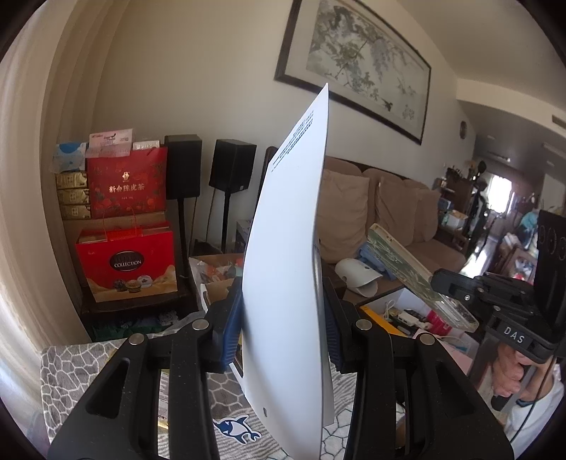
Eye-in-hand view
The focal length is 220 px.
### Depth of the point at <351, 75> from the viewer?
Approximately 1158 mm.

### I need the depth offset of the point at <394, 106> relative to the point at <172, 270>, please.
Approximately 785 mm.

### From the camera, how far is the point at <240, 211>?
Approximately 1213 mm.

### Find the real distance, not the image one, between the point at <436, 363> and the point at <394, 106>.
Approximately 1959 mm.

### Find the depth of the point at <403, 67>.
Approximately 1305 mm.

